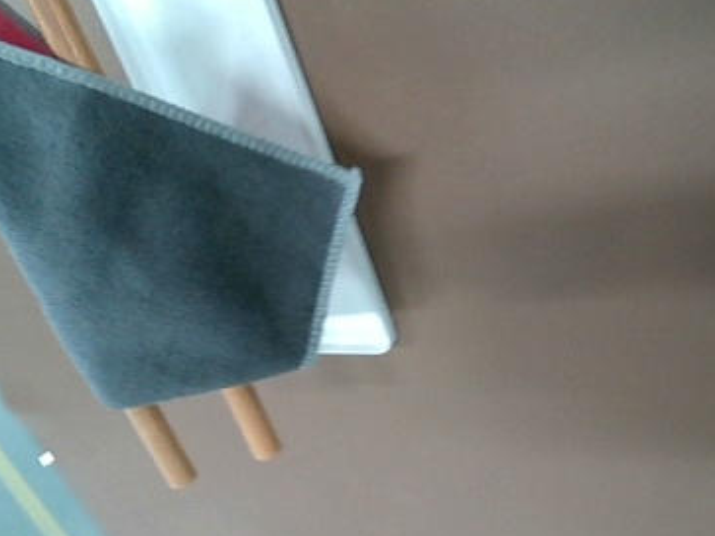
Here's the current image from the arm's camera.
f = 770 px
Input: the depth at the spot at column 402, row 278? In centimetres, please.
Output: 42.4 centimetres
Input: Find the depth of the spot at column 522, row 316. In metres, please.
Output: 0.397 metres
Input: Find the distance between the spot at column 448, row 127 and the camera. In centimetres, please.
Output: 36.3 centimetres
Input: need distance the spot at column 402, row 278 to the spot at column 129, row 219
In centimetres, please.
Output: 15.6 centimetres
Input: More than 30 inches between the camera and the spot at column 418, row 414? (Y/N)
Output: N
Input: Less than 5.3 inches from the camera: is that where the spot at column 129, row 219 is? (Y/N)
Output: N
